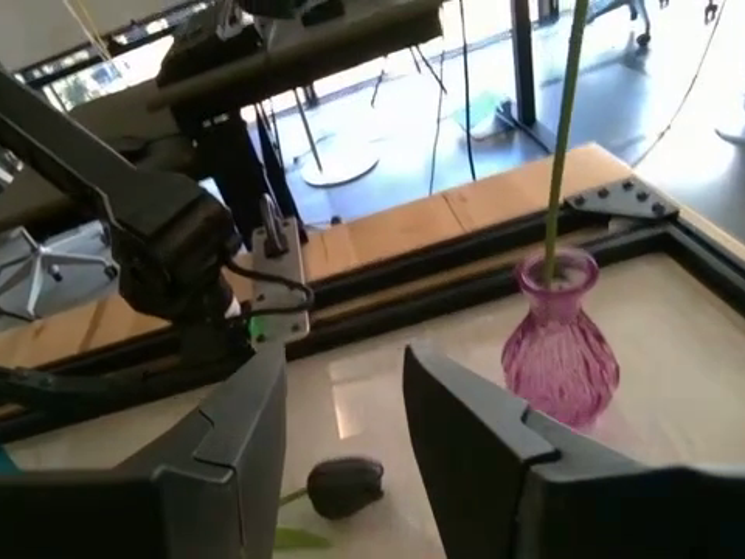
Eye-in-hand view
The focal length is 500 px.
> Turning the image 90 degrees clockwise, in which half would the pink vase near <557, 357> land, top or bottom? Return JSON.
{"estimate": "bottom"}
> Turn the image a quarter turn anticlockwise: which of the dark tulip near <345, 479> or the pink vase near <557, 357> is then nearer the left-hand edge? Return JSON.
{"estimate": "the pink vase"}
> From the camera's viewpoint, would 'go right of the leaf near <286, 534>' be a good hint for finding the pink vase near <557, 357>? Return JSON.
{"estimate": "yes"}
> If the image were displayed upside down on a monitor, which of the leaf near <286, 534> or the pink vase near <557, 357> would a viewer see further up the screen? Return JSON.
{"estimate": "the leaf"}
